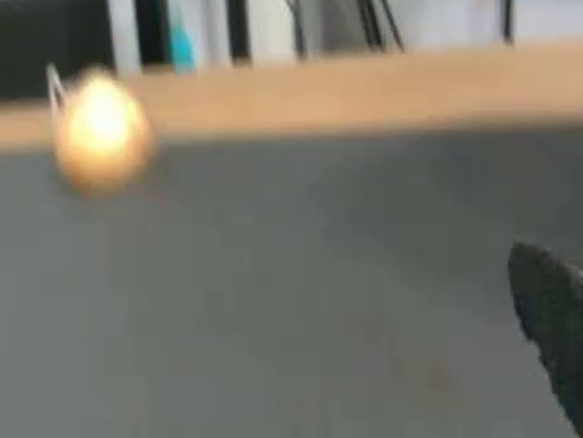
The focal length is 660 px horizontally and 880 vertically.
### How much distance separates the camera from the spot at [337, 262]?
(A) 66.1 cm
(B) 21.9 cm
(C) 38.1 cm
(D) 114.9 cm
C

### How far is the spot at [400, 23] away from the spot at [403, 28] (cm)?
2.2 cm

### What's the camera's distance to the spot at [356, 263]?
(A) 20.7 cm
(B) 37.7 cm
B

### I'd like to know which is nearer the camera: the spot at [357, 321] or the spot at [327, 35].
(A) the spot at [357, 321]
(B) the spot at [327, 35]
A

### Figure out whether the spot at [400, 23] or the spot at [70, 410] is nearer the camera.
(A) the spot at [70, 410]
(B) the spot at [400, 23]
A

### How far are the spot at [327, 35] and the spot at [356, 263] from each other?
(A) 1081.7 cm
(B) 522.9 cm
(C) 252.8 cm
C

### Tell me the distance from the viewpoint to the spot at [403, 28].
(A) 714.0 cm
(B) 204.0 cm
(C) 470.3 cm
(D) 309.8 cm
D

